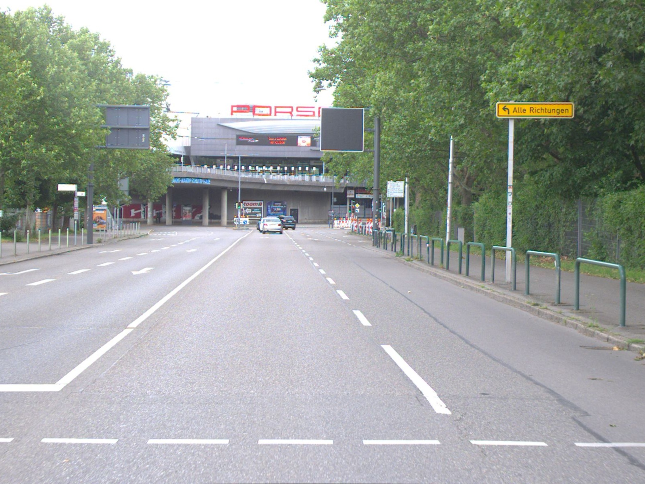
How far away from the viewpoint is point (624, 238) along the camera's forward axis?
39.6 m

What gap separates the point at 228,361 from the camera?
1451 centimetres

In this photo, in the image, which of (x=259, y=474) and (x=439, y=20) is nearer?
(x=259, y=474)

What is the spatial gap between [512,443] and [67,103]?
61.2 meters

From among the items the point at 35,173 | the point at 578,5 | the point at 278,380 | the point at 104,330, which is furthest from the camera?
the point at 35,173

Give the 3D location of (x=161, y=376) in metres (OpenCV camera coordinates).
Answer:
(-1.52, 1.26, 13.02)

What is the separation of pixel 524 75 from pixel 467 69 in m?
5.92

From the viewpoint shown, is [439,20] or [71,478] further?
[439,20]

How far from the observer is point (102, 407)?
36.3ft

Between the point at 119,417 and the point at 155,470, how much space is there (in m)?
2.28

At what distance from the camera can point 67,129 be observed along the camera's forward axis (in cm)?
7115

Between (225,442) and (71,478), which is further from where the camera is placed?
(225,442)

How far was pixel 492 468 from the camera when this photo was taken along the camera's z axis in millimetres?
8516

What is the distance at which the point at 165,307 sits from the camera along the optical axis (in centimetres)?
2252

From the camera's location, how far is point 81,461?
8614 mm

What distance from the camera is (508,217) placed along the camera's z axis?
192ft

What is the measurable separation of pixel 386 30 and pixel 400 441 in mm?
39727

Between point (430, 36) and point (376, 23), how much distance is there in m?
3.38

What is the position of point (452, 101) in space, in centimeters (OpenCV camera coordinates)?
(474, -507, 5019)

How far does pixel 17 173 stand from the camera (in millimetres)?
71164

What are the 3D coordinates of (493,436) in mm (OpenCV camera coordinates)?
(1215, 1372, 9835)

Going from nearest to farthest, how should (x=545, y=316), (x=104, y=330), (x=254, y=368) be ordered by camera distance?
(x=254, y=368), (x=104, y=330), (x=545, y=316)

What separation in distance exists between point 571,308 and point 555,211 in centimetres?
2570
